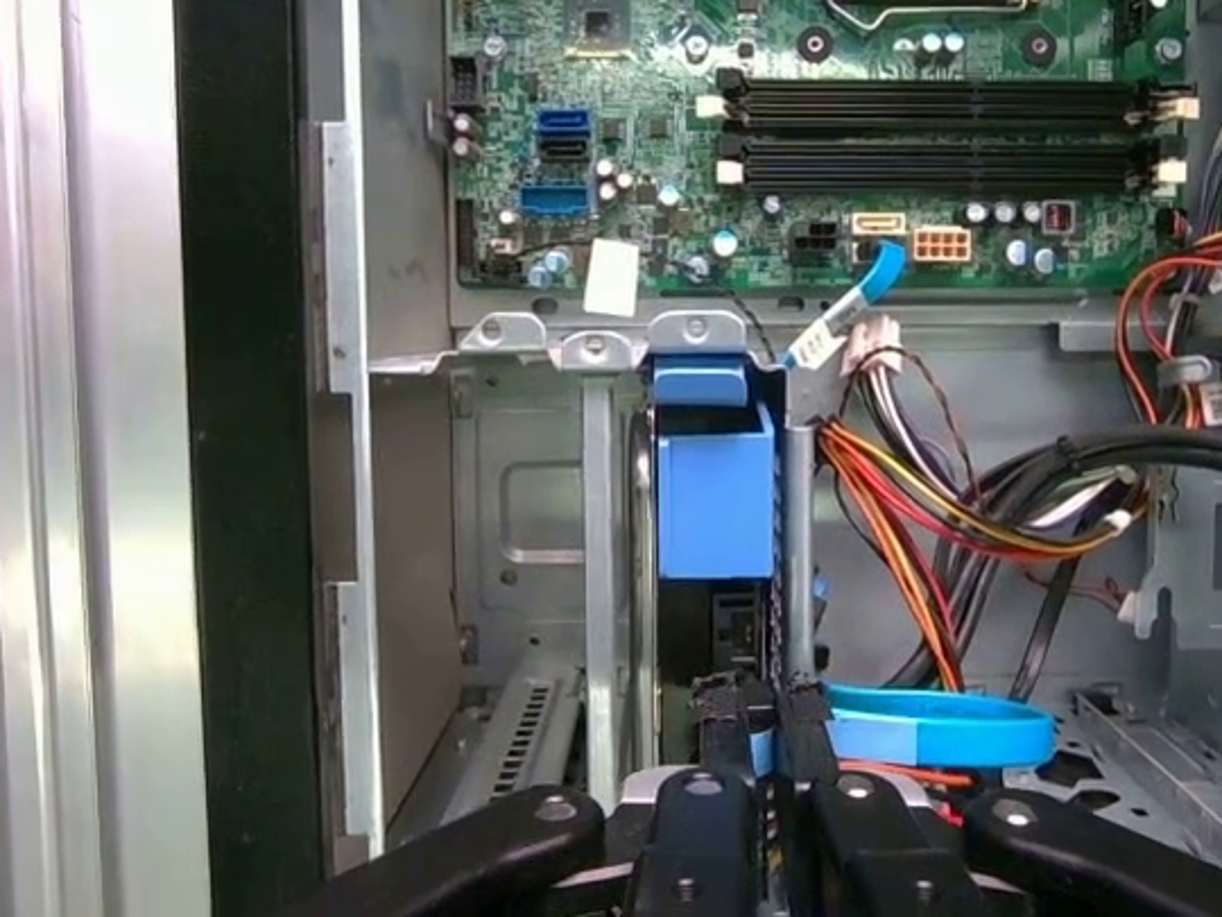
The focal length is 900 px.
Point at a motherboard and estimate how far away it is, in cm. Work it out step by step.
Position in the image: (752, 55)
Opposite edges: (449, 62), (1182, 62)
Span in the image = 1182 - 449 = 733 px
Real span ≈ 24.6 cm
Depth = focal length · real span / span in the image = 900 · 24.6 / 733 = 30.2 cm
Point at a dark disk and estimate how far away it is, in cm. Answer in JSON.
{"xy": [813, 46], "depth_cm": 29.8}
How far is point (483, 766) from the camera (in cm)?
24.7
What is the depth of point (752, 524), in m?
0.164
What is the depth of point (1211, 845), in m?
0.234
